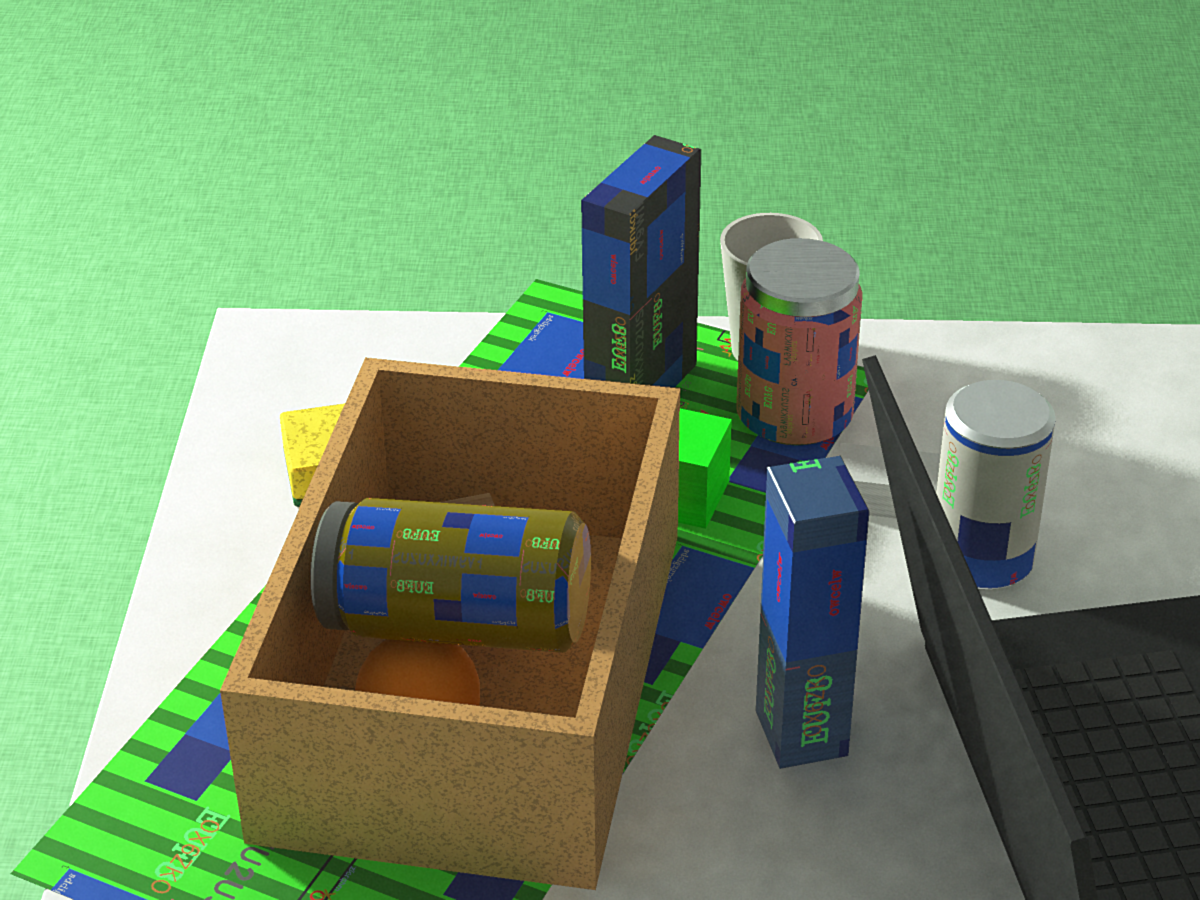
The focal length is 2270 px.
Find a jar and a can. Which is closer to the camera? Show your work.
Jar: pixel (452, 573), depth: about 123.3 cm
Can: pixel (996, 477), depth: about 136.8 cm
Depths: 123.3 < 136.8
Closer to the camera: jar
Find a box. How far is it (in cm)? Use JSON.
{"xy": [643, 267], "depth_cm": 148.6}
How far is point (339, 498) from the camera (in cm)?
135.4
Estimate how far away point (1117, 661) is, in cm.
136.1
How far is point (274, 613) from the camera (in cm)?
124.1
